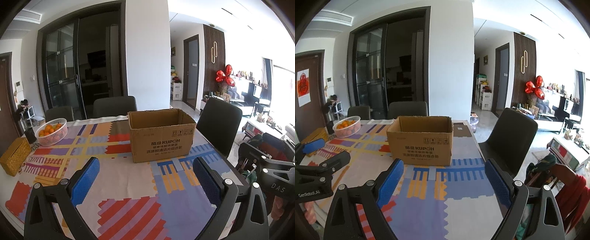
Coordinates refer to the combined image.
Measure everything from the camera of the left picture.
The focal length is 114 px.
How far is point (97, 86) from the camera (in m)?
2.80
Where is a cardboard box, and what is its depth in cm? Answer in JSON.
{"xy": [162, 136], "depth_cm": 36.5}
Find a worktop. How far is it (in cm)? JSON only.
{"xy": [128, 182], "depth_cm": 33.4}
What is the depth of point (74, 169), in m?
0.36
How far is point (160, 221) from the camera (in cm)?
21.3
